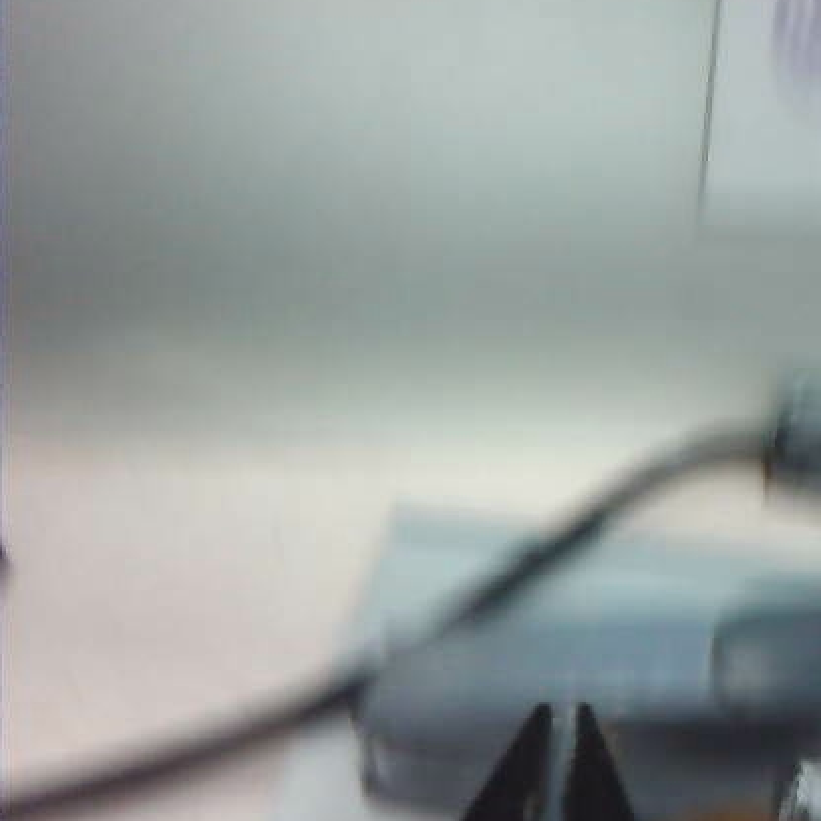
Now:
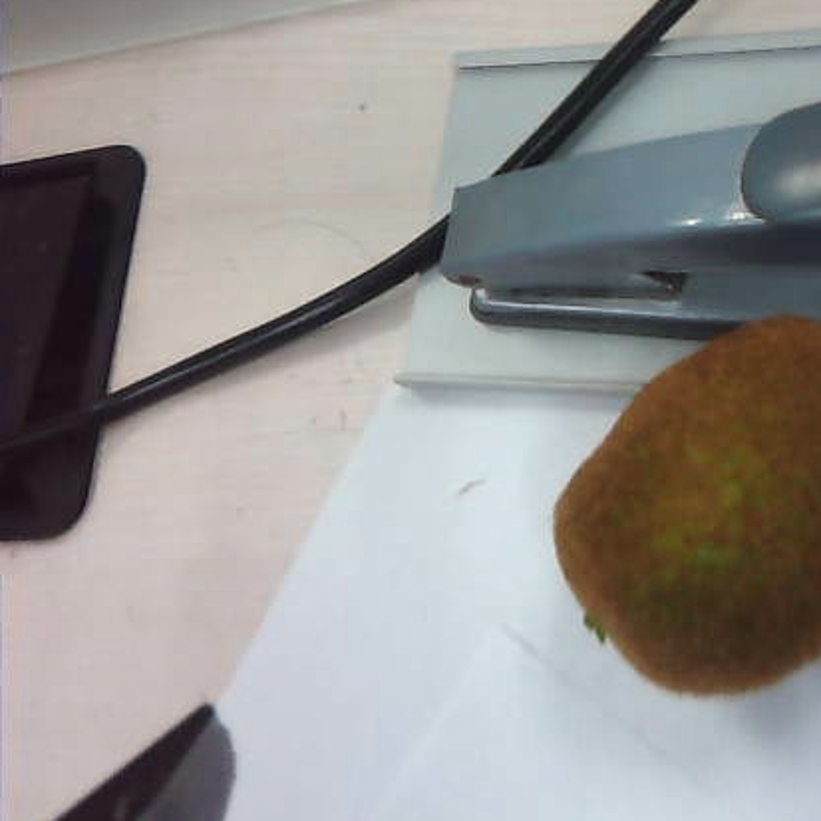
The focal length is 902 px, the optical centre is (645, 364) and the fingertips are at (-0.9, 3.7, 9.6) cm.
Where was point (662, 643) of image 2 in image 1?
out of view
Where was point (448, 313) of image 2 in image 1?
[323, 777]
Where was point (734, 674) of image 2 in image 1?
out of view
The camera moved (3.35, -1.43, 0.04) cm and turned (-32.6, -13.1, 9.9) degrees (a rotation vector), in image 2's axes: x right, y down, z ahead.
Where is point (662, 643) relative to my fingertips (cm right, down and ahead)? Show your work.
Same point in image 1: out of view, so can't triangulate
Estimated depth ~ 13.6 cm
Right of the camera = (x - centre x) * depth / focal length = (662 - 645) * 13.6 / 902 = 0.3 cm
Down from the camera = (y - centre y) * depth / focal length = (643 - 364) * 13.6 / 902 = 4.2 cm
From the fingertips = (right, down, depth) - fingertips = (0.3, 4.2, 13.6) - (-0.9, 3.7, 9.6) = (1.2, 0.5, 4.0) cm
Is that point where the fingertips would close? no
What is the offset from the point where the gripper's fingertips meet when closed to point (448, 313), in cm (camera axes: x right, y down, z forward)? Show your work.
Same point in image 1: (323, 777)
Lens distortion: small
With the camera's turn undone = (323, 777) rotated by (32.6, 13.1, -9.9) degrees = (587, 257)
Disparity in x = 587 - 448 = 139 px
Pixels from centre = 587 - 645 = -58 px
Depth = (focal length * move right - pixels from centre * move ahead) / disparity = (902 * 3.35 - (-58) * 0.04) / 139 = (3021.7 - (-2.32)) / 139 = 3024.02 / 139 = 21.8 cm
Right of the camera = (x - centre x) * depth / focal length = (448 - 645) * 21.8 / 902 = -4.8 cm
Down from the camera = (y - centre y) * depth / focal length = (313 - 364) * 21.8 / 902 = -1.2 cm
From the fingertips = (right, down, depth) - fingertips = (-4.8, -1.2, 21.8) - (-0.9, 3.7, 9.6) = (-3.9, -4.9, 12.2) cm
Is that point where the fingertips would close? no
